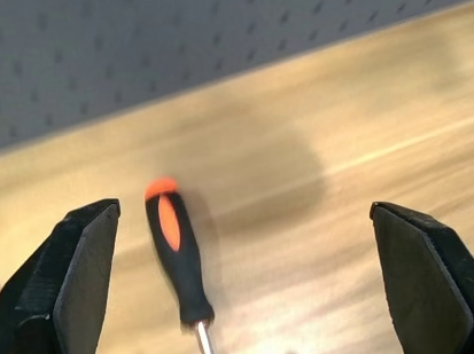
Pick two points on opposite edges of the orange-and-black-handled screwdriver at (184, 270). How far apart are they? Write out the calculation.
Physical size ~ 1.9 cm
Edge pixels: (167, 276), (200, 266)
Apparent size = sqrt((200 - 167)**2 + (276 - 266)**2) = 34 px
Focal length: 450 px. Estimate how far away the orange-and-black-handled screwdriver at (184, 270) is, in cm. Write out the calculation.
Distance = focal length * physical size / apparent size = 450 * 1.9 / 34 = 25.1 cm
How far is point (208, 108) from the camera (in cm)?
31.6
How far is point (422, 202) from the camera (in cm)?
26.7
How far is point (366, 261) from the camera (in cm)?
25.1
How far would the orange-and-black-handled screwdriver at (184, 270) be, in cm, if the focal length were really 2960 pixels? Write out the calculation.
Distance = focal length * physical size / apparent size = 2960 * 1.9 / 34 = 165.4 cm
